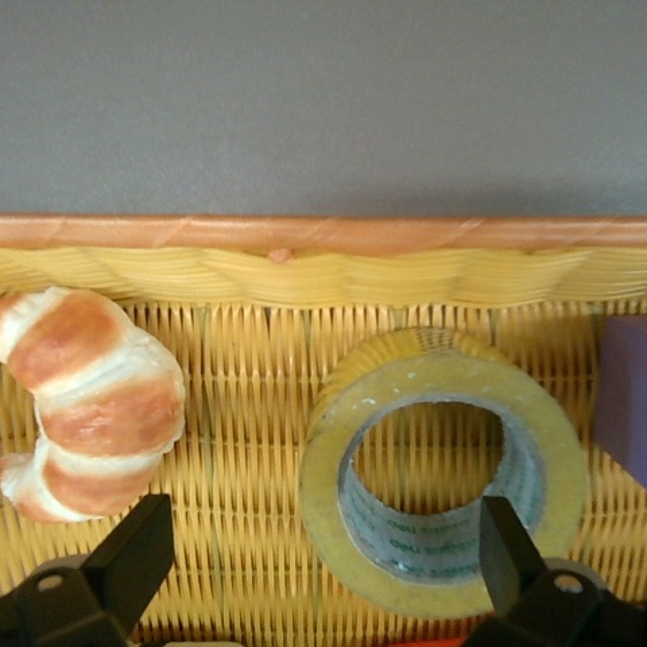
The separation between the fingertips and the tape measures 7 centimeters.
